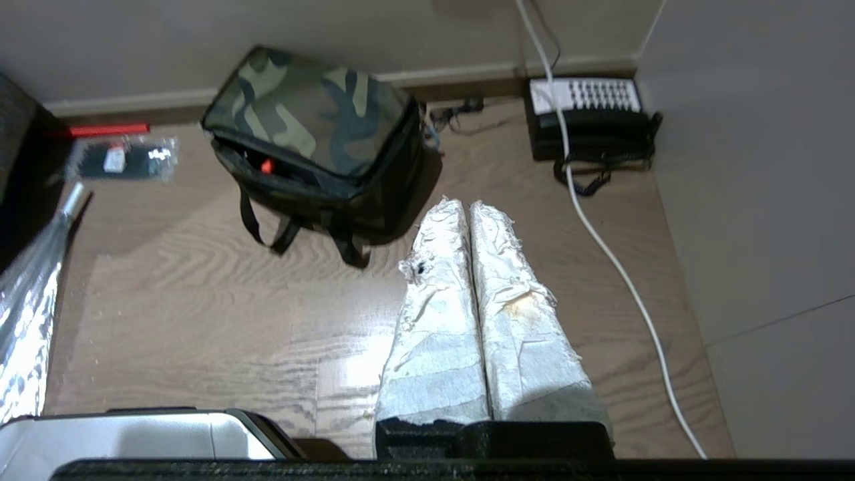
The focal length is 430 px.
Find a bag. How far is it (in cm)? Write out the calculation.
Pixel: (312, 125)
Opposite edges: (202, 120), (409, 196)
Span in the image = sqrt((409 - 202)^2 + (196 - 120)^2) = 221 px
Real span ≈ 34.9 cm
Distance = focal length * real span / span in the image = 430 * 34.9 / 221 = 67.9 cm
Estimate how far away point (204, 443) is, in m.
0.415
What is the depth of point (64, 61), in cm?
75.5
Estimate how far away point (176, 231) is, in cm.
80.2
